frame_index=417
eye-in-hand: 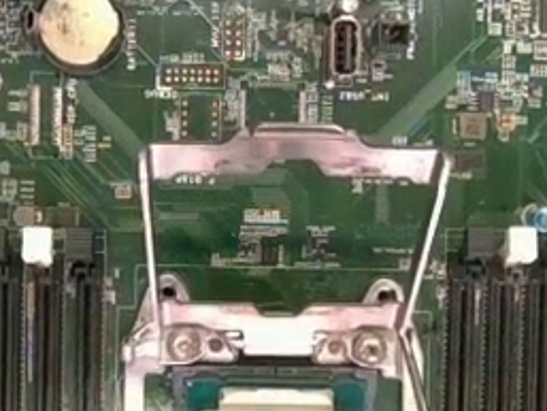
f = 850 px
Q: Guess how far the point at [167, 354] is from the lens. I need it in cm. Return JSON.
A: {"estimate_cm": 20.9}
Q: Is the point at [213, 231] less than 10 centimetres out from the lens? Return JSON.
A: {"estimate": false}
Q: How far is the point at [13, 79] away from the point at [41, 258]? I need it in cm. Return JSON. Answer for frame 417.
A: {"estimate_cm": 4.8}
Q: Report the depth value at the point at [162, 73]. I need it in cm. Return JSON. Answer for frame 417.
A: {"estimate_cm": 21.5}
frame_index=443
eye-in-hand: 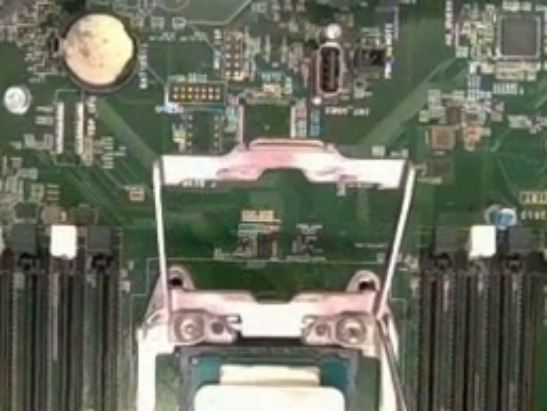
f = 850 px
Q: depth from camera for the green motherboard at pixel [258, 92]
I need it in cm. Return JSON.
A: {"estimate_cm": 24.8}
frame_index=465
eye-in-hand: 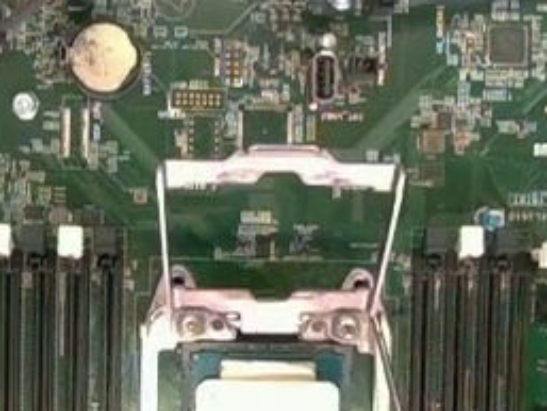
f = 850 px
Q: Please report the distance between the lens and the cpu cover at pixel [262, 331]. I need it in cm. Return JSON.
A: {"estimate_cm": 25.2}
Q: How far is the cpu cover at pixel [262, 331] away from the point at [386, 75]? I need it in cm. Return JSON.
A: {"estimate_cm": 8.6}
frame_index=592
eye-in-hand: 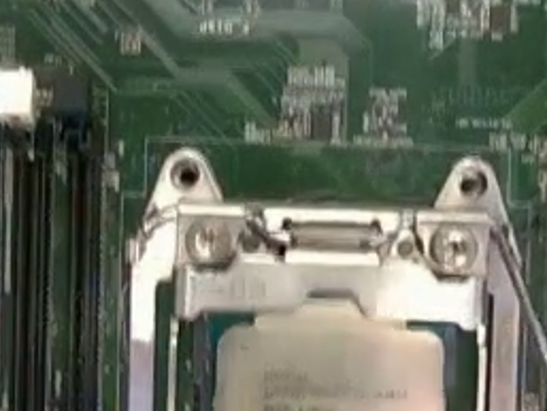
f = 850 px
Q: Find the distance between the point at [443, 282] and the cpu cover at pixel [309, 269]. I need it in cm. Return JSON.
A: {"estimate_cm": 2.5}
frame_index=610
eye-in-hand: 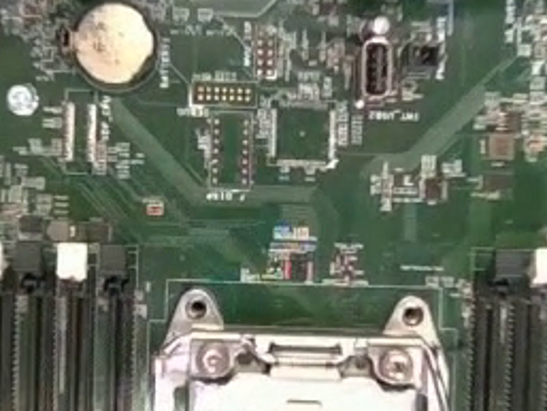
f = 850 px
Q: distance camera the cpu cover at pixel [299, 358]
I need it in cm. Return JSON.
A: {"estimate_cm": 21.3}
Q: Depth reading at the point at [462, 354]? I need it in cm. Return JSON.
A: {"estimate_cm": 22.0}
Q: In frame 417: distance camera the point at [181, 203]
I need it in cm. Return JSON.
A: {"estimate_cm": 21.4}
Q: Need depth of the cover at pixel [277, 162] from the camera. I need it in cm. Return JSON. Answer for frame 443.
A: {"estimate_cm": 24.3}
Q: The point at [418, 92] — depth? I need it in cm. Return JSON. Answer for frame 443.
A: {"estimate_cm": 25.1}
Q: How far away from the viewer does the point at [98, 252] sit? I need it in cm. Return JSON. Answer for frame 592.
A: {"estimate_cm": 16.2}
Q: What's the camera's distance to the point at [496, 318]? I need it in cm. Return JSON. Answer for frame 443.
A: {"estimate_cm": 24.8}
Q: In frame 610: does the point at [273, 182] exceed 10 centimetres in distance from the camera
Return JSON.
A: {"estimate": true}
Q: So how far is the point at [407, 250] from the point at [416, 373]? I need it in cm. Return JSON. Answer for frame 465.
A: {"estimate_cm": 3.8}
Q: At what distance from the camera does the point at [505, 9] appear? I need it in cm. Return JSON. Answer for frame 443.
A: {"estimate_cm": 25.3}
